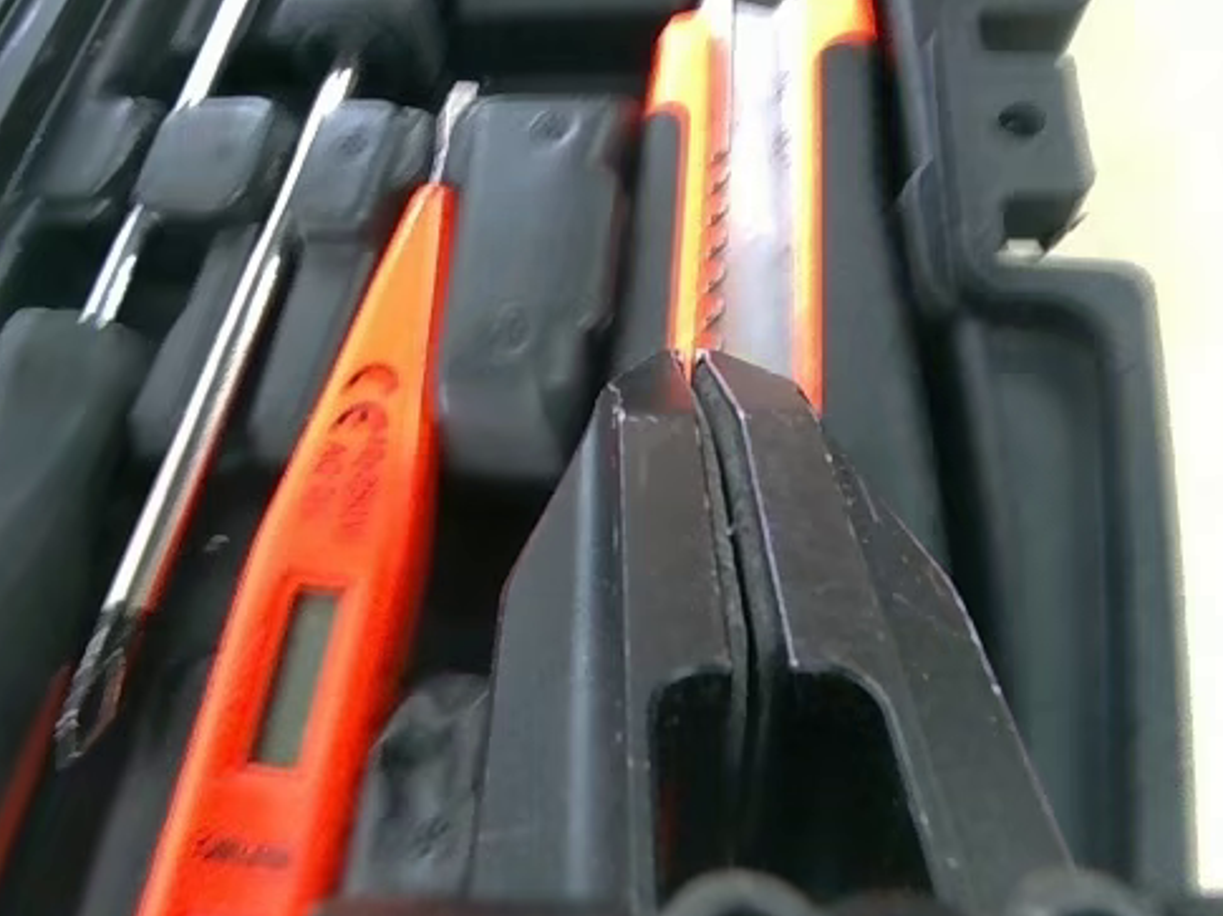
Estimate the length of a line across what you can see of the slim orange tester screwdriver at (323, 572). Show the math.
Physical size ≈ 1.8 cm
Edge pixels: (254, 550), (420, 603)
Apparent size = √((420 - 254)² + (603 - 550)²) = 174 px
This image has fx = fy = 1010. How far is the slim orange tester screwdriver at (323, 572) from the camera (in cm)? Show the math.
Distance from the camera = focal length × physical size / apparent size = 1010 × 1.8 / 174 = 10.4 cm
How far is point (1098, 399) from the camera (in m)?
0.10
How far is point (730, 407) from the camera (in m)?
0.08
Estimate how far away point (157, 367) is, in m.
0.12
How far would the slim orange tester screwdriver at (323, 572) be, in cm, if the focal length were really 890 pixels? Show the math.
Distance from the camera = focal length × physical size / apparent size = 890 × 1.8 / 174 = 9.2 cm
